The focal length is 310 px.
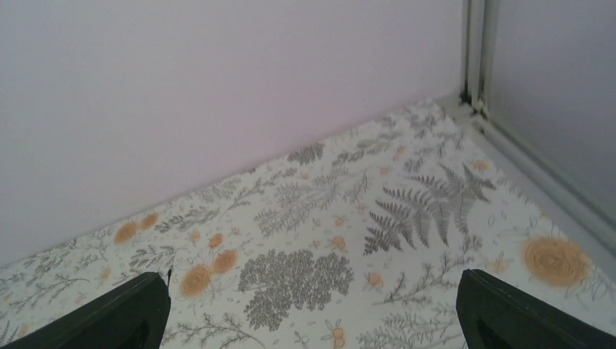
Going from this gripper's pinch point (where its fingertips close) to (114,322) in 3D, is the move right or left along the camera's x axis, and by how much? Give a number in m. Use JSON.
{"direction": "left", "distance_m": 0.048}

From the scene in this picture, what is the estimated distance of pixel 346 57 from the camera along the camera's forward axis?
0.40 m

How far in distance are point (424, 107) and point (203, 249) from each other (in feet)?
1.19

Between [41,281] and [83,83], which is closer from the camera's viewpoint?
[83,83]

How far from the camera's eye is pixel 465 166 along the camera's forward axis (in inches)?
14.13

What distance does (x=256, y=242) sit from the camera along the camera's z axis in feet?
1.25

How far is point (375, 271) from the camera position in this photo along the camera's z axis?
12.20 inches

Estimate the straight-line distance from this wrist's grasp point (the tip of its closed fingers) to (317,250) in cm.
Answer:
25.6

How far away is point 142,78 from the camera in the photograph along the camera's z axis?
36.3 centimetres

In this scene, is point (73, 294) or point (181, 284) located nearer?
point (181, 284)

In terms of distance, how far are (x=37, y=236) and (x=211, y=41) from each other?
0.43 metres

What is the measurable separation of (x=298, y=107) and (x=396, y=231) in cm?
21.5

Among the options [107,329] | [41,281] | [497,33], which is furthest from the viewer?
[41,281]

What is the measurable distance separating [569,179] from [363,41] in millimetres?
275

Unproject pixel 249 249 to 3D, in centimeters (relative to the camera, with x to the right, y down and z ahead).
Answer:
(-7.3, 8.8, 37.8)

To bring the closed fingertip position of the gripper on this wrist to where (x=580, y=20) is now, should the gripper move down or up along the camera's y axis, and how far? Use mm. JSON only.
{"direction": "up", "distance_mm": 171}

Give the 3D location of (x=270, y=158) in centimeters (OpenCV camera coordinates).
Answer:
(-6.0, -3.0, 48.3)

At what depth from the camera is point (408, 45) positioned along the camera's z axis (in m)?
0.41

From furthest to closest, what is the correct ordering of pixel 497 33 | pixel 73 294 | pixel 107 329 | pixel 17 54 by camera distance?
1. pixel 73 294
2. pixel 497 33
3. pixel 17 54
4. pixel 107 329

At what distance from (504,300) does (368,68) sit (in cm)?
38.7

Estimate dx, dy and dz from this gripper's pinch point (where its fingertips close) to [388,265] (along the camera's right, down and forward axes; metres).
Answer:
(0.077, 0.054, 0.214)

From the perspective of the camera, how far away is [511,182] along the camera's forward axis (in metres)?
0.33

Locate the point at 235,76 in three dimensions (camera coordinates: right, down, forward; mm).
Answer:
(-91, -125, 386)

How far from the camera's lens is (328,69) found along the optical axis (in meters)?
0.41

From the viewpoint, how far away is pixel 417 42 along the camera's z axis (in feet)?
1.33

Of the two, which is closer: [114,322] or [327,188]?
[114,322]

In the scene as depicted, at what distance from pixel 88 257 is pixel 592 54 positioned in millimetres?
652
